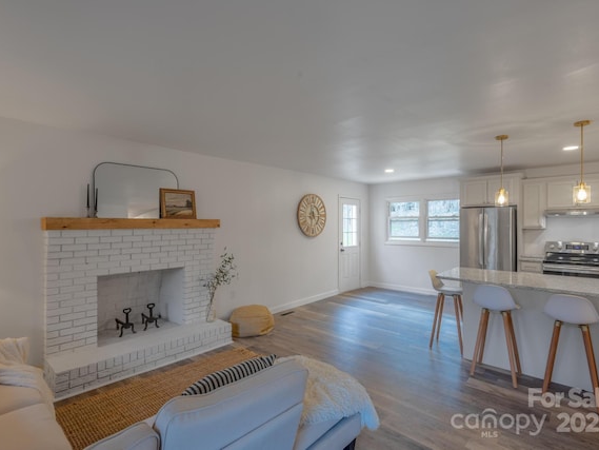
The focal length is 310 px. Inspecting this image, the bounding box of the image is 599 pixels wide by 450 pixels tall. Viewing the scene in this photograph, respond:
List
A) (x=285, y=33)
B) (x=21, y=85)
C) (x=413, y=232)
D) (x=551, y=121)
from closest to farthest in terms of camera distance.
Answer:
(x=285, y=33)
(x=21, y=85)
(x=551, y=121)
(x=413, y=232)

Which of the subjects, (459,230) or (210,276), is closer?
(210,276)

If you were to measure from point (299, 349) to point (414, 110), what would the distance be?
2.90 m

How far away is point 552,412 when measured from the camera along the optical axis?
253 cm

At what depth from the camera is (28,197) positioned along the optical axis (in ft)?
9.81

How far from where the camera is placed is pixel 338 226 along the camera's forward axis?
21.7 ft

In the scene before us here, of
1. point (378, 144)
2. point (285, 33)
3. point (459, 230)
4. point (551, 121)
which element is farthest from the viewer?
point (459, 230)

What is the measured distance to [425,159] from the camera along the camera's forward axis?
14.9ft

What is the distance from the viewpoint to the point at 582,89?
2193 millimetres

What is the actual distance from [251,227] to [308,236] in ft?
4.47

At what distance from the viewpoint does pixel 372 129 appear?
313 centimetres

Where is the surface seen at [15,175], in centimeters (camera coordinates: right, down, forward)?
(-264, -46, 292)

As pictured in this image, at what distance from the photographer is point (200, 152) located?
13.7 ft

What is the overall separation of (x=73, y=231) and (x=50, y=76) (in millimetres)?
1584

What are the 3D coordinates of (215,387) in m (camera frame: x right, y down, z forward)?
(-0.37, 0.72, 1.38)

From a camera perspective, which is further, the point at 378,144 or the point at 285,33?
the point at 378,144

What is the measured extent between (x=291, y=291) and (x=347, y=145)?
2.88m

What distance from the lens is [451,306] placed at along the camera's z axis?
221 inches

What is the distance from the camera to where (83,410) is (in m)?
2.52

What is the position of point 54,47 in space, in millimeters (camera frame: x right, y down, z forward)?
(-1342, -968, 1715)

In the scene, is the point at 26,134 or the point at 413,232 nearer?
the point at 26,134

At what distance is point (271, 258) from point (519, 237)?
4.08 m

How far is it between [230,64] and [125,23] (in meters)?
0.57
